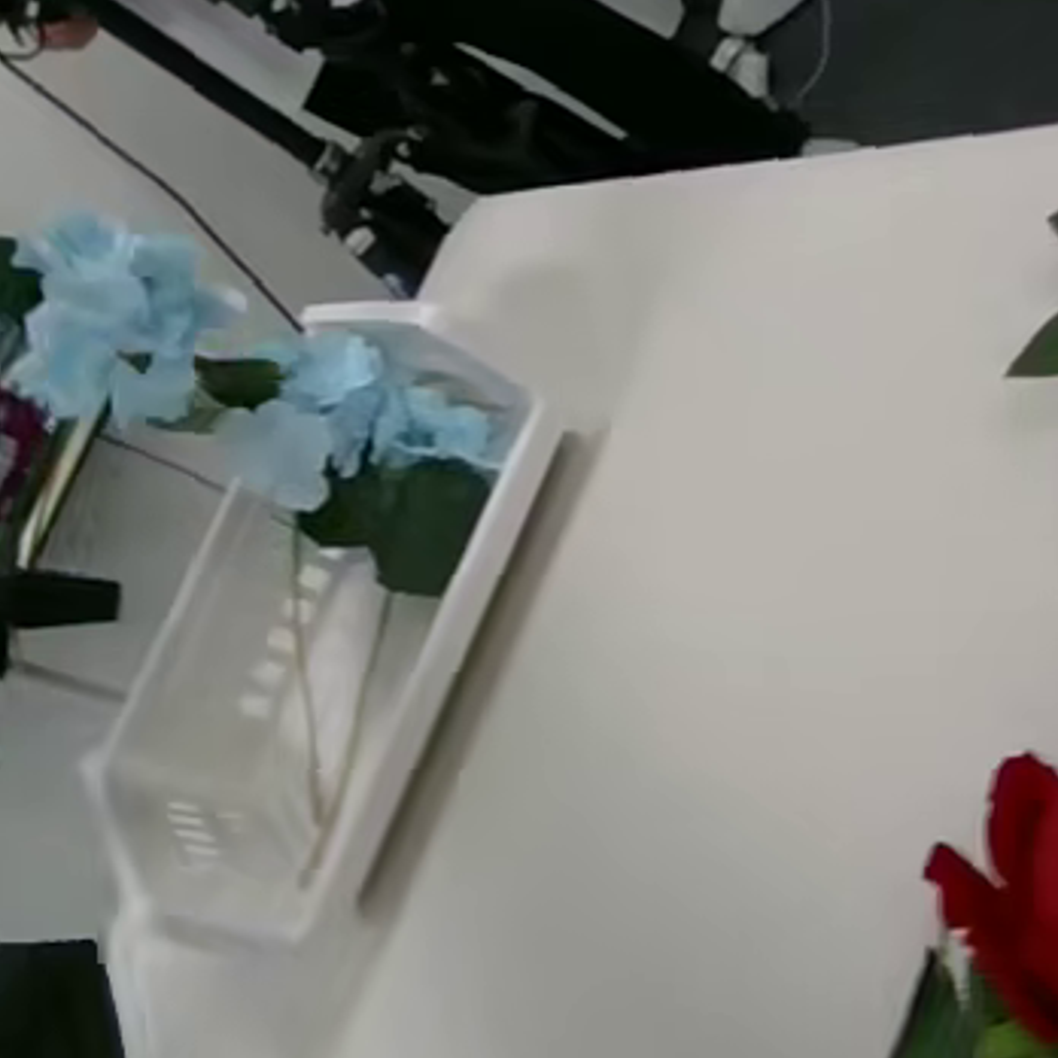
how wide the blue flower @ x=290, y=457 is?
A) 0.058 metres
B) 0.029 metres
A)
